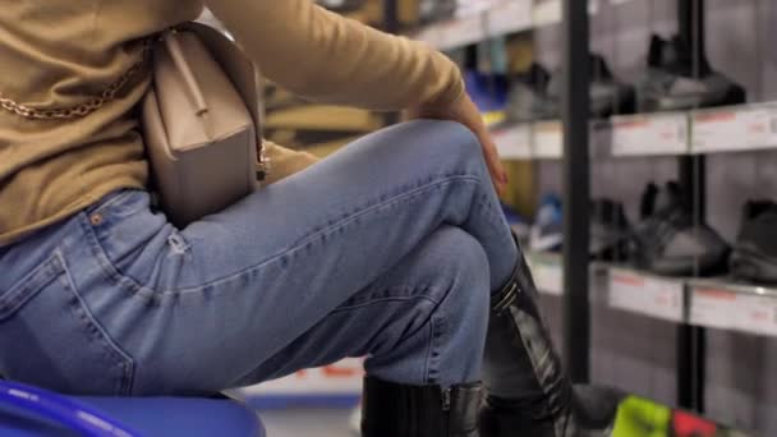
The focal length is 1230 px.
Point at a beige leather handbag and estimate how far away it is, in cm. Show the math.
Position in the image: (203, 123)
Edges: (198, 23), (203, 215)
Size in pixels = sqrt((203 - 198)^2 + (215 - 23)^2) = 192 px
Actual size: about 23.6 cm
Distance from the camera = focal length * actual size / size in pixels = 1230 * 23.6 / 192 = 151.2 cm
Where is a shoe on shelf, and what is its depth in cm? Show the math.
Position in the image: (683, 81)
Edges: (647, 70), (745, 96)
Size in pixels = sqrt((745 - 647)^2 + (96 - 70)^2) = 101 px
Actual size: about 22.6 cm
Distance from the camera = focal length * actual size / size in pixels = 1230 * 22.6 / 101 = 275.2 cm
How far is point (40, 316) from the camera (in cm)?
142.3
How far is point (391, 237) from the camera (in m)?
1.57
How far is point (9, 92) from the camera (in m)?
1.44
